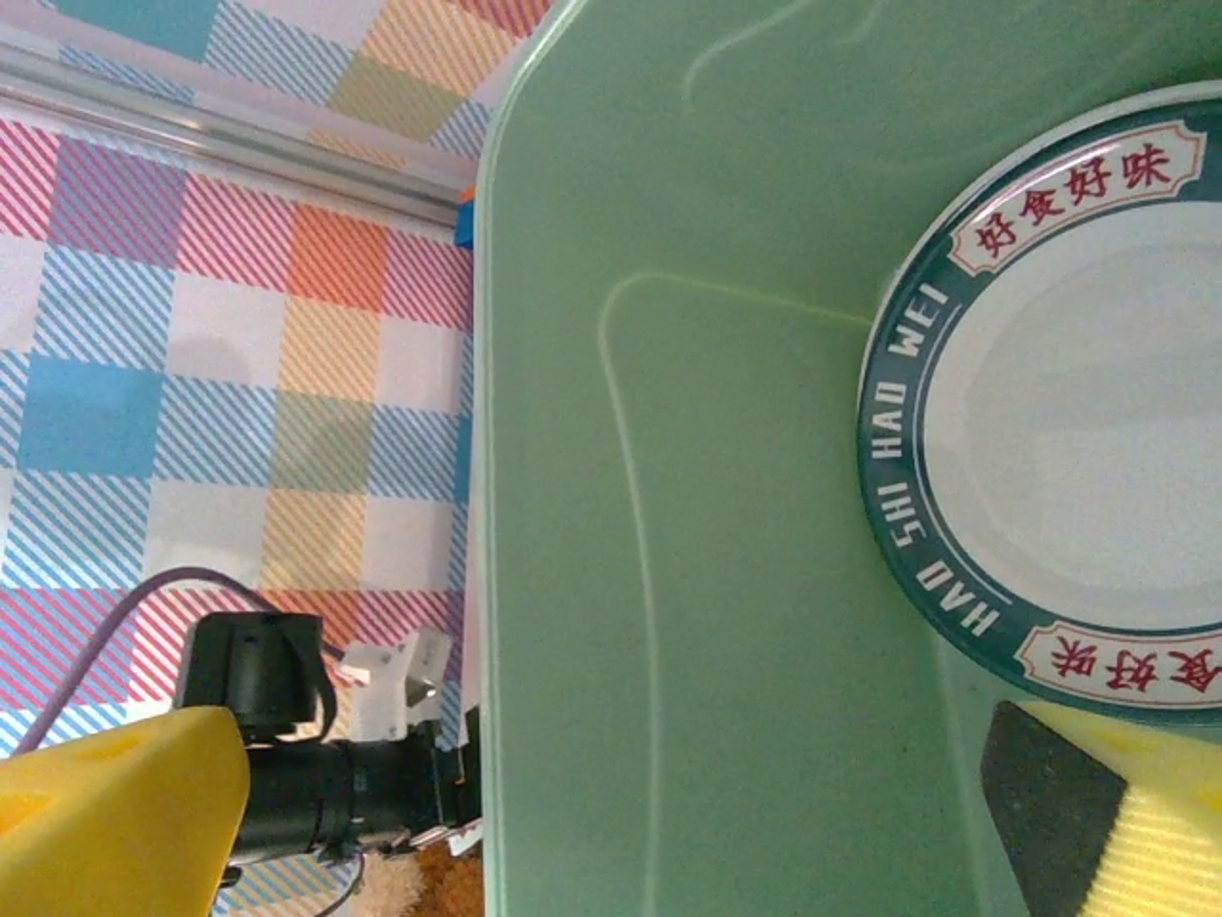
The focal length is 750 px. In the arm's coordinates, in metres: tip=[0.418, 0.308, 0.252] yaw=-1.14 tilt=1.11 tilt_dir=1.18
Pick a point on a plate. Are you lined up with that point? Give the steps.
Plate: pixel (1070, 421)
Spot straight below the gripper: (1189, 693)
Gap right in the image: about -0.024 m
Gap up in the image: about 0.087 m
Image right, in the arm's axes = (cos(yaw), sin(yaw)) = (cos(-1.14), sin(-1.14)) = (0.418, -0.909)
Image up, in the arm's axes = (-sin(yaw), cos(yaw)) = (0.909, 0.418)
Move = gap right * image right + gap up * image up = -0.024 * (0.418, -0.909) + 0.087 * (0.909, 0.418) = (0.069, 0.058) m
Target = tip + move = (0.418, 0.308) + (0.069, 0.058) = (0.487, 0.366) m
Length of the move = sqrt(0.069^2 + 0.058^2) = 0.090 m
Lined up (within 0.02 m)? 0.090 >= 0.02, so no
